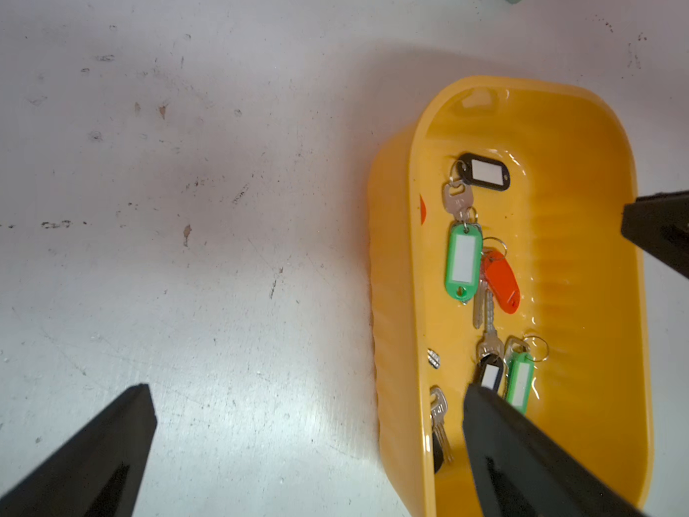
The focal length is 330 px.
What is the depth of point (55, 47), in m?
0.163
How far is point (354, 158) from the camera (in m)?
0.212
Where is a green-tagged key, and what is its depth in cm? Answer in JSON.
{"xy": [519, 366], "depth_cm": 24.2}
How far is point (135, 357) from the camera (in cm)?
17.0
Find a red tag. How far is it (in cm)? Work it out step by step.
Location: (500, 278)
Edges: (488, 252), (515, 311)
Span in pixels = sqrt((515 - 488)^2 + (311 - 252)^2) = 65 px
True span ≈ 4.7 cm
Depth = focal length * true span / span in pixels = 330 * 4.7 / 65 = 23.9 cm
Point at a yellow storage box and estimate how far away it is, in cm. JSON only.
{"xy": [549, 129], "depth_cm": 21.7}
